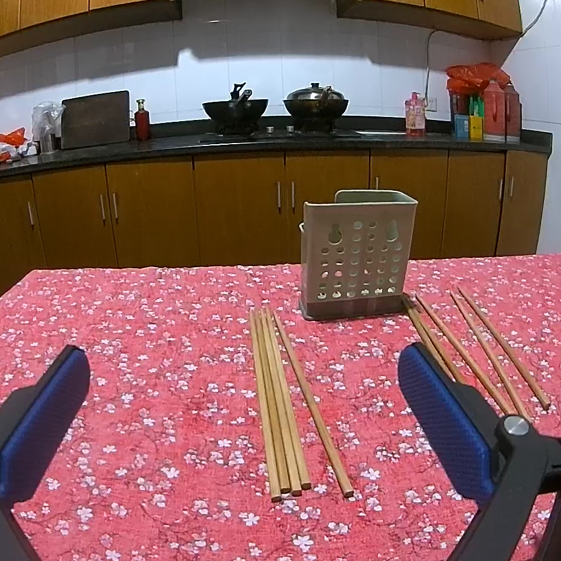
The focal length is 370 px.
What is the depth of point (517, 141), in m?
1.683
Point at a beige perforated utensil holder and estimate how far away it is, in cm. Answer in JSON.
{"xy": [358, 255], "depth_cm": 41.5}
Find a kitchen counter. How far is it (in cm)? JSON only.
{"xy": [308, 142], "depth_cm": 149.9}
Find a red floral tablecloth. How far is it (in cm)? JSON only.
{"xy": [157, 335], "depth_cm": 41.5}
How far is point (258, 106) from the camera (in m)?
1.646
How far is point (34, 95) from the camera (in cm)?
188.1
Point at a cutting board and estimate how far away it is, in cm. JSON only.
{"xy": [96, 120], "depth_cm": 190.3}
